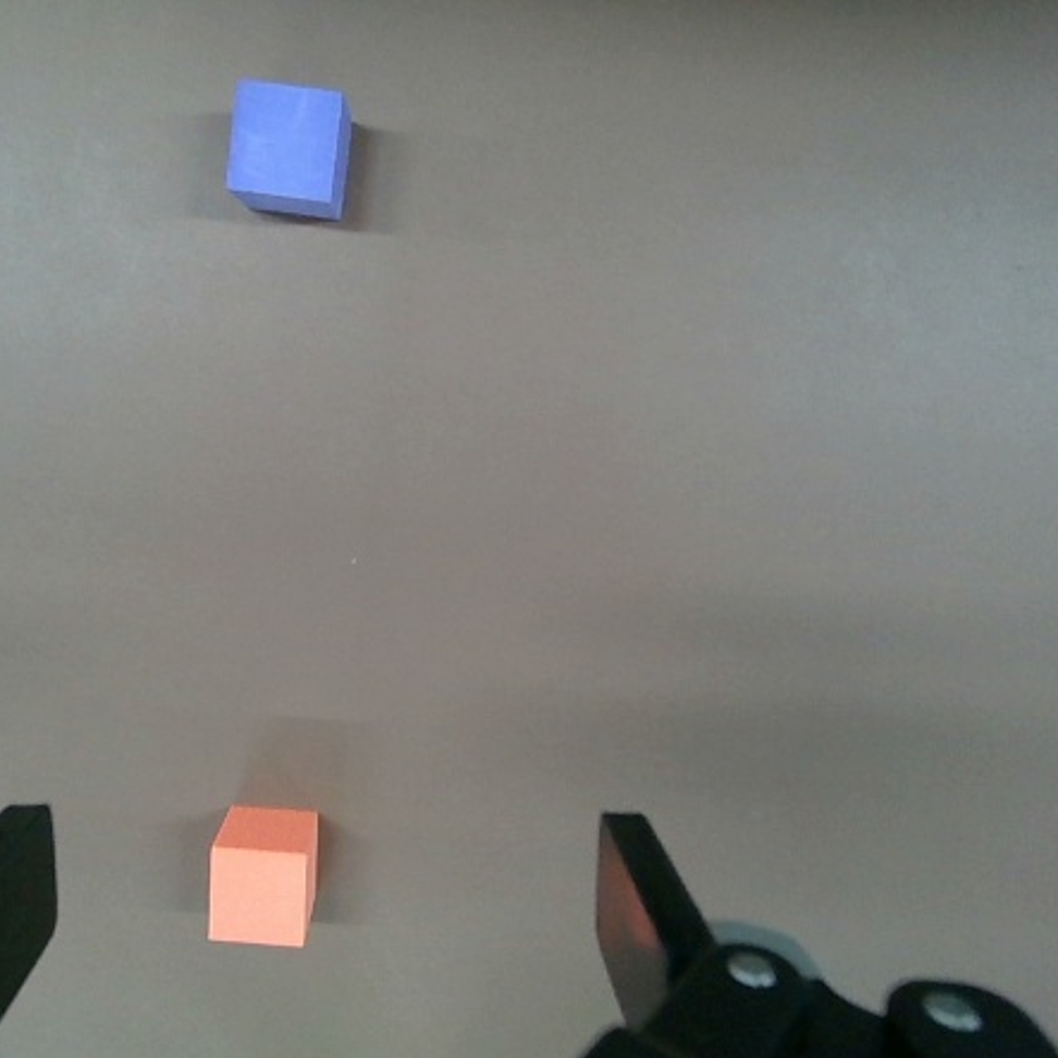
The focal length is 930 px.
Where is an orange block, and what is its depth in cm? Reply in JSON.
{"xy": [263, 849], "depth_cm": 57.4}
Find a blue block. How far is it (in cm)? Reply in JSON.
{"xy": [290, 132], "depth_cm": 50.5}
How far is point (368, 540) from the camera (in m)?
0.595
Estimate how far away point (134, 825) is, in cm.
62.5
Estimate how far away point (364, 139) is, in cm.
56.5
